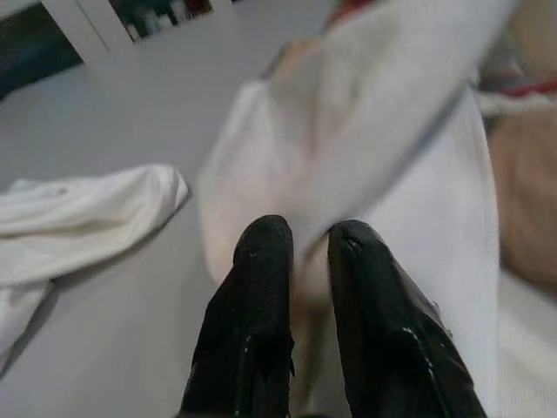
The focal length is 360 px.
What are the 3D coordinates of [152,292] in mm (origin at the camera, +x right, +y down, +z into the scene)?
(-73, 47, 203)

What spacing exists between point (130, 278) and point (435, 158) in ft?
0.613

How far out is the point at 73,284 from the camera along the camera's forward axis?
23.0 centimetres

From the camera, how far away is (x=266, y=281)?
68mm

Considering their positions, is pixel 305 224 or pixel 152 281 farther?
pixel 152 281

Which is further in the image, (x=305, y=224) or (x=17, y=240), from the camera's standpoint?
(x=17, y=240)

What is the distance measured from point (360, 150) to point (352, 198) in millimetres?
16

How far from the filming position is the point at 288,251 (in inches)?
3.28

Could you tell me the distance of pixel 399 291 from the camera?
0.215ft

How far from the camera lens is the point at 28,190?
0.240m

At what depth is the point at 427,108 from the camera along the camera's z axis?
108mm

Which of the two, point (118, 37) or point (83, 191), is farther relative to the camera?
point (118, 37)

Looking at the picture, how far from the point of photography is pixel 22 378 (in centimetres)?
19.0

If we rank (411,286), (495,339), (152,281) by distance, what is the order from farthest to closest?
(152,281)
(495,339)
(411,286)

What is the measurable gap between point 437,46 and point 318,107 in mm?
45

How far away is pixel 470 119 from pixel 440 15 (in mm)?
33

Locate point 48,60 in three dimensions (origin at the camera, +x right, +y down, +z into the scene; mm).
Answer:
(-597, -386, 903)

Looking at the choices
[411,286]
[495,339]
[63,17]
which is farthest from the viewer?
[63,17]

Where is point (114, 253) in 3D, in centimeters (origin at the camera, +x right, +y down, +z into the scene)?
(-10.6, 2.8, 22.5)

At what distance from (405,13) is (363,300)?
92 millimetres

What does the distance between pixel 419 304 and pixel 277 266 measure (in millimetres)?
28

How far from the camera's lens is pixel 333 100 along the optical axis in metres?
0.126

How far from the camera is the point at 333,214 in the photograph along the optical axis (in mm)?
102
